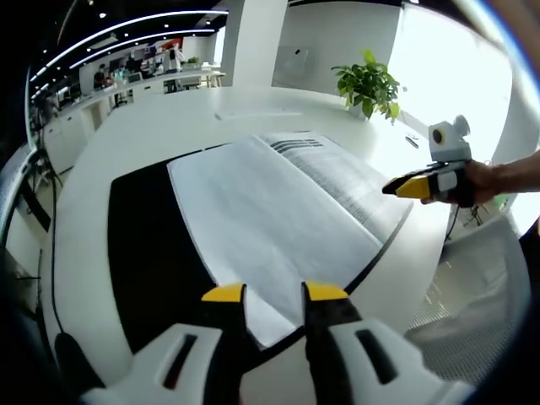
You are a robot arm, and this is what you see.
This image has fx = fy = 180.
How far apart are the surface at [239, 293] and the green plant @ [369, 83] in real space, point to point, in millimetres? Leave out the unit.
923
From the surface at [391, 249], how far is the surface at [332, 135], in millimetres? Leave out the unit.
364
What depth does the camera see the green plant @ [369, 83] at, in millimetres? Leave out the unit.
607
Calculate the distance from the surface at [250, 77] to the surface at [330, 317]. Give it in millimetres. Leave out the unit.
3083
